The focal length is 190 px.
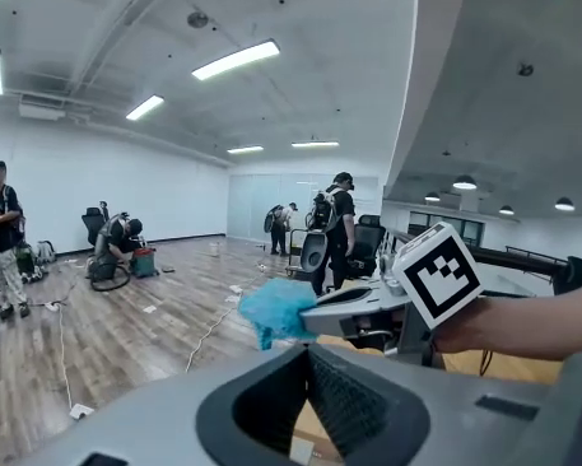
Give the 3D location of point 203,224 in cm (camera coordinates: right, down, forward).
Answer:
(-305.1, -31.9, 644.3)

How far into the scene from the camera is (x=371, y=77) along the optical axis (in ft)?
9.442

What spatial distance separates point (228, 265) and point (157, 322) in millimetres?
2128

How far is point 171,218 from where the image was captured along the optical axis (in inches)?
211.55

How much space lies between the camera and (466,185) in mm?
3325

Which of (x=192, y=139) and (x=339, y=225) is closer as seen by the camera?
(x=339, y=225)

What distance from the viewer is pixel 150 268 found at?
8.563ft

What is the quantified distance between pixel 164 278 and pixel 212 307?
1235 mm

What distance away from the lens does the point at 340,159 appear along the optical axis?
5492 millimetres

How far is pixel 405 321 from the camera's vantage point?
0.146 metres

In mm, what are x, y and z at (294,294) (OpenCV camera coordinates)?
(4, 77, 231)

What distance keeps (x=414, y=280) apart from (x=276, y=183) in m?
6.353

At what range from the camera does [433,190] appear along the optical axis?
5.567 metres

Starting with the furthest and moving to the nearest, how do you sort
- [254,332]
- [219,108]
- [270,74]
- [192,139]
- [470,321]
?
1. [192,139]
2. [219,108]
3. [270,74]
4. [254,332]
5. [470,321]

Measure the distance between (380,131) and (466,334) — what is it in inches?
233.91

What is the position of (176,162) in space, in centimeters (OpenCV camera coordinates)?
(-345.4, -218.1, 529.5)

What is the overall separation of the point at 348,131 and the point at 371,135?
2.179 feet

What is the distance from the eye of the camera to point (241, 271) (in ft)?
10.872

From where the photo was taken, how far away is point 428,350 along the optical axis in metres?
0.139

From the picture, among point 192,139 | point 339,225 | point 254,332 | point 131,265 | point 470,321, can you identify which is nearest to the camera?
point 470,321

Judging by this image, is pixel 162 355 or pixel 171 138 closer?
pixel 162 355

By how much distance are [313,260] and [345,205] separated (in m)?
0.710

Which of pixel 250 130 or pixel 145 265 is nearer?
pixel 145 265
